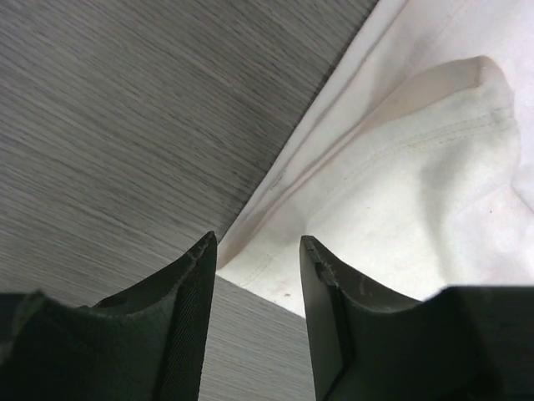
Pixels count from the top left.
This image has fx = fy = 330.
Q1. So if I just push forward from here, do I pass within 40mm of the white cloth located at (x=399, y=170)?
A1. nope

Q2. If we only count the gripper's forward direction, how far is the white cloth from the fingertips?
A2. 15mm

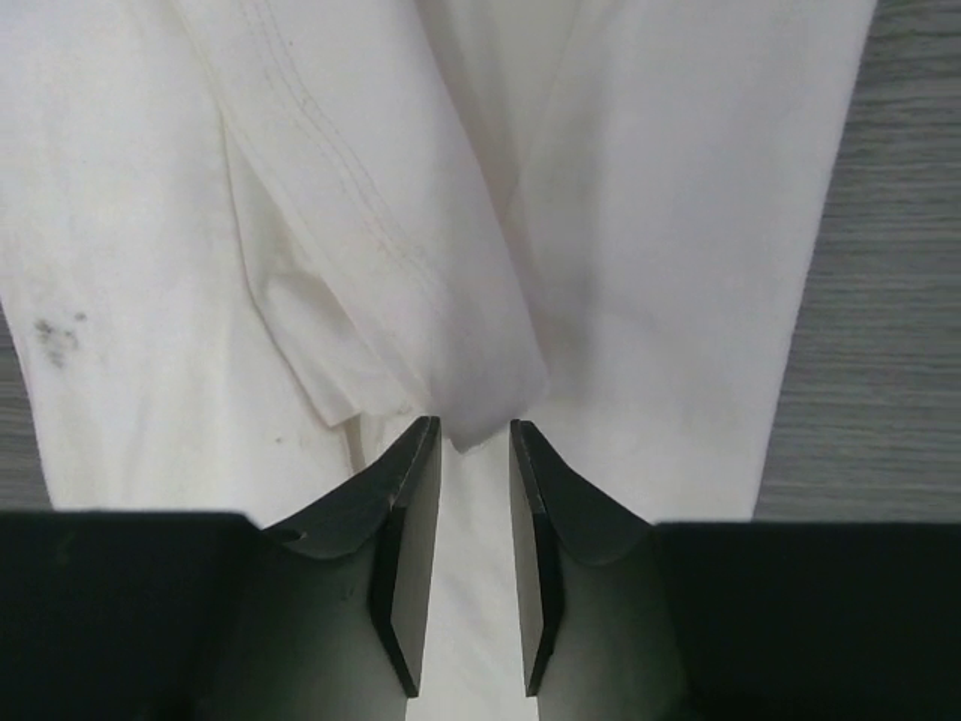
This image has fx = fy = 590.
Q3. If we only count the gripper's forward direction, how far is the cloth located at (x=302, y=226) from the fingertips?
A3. 35mm

